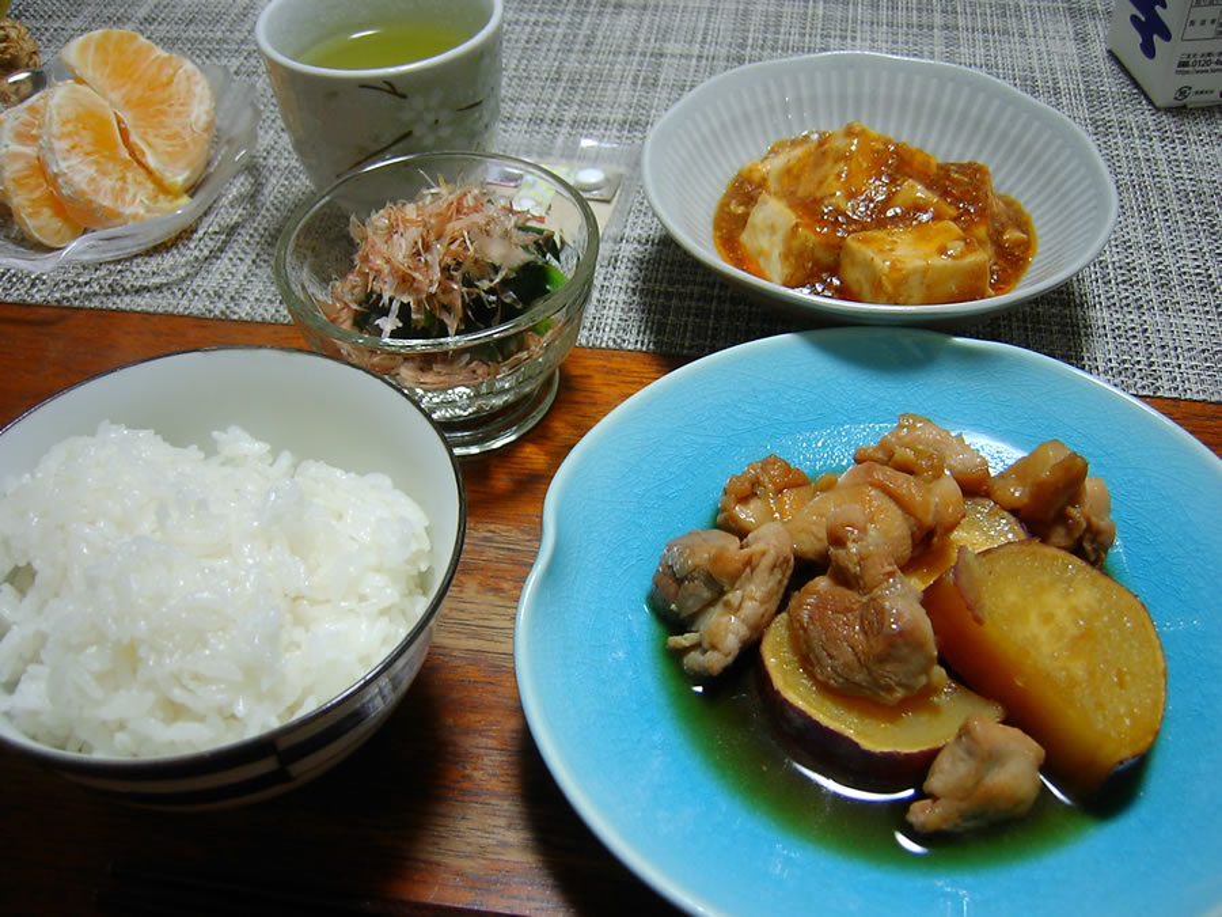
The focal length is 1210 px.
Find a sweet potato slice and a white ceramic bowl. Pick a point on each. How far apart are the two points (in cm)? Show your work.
Sweet potato slice: at (1055, 655), depth ≈ 28.6 cm
White ceramic bowl: at (907, 117), depth ≈ 44.8 cm
Offset in the image plane ≈ 17.2 cm
Depth offset = 44.8 - 28.6 = 16.2 cm
Total distance = √(offset in the image plane² + depth offset²) = √(17.2² + 16.2²) = 23.6 cm
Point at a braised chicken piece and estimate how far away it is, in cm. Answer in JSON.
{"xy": [864, 617], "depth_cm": 28.8}
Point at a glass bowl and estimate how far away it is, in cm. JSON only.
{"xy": [456, 364], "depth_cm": 34.5}
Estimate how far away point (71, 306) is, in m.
0.414
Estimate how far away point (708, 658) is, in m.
0.298
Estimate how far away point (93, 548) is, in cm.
28.2
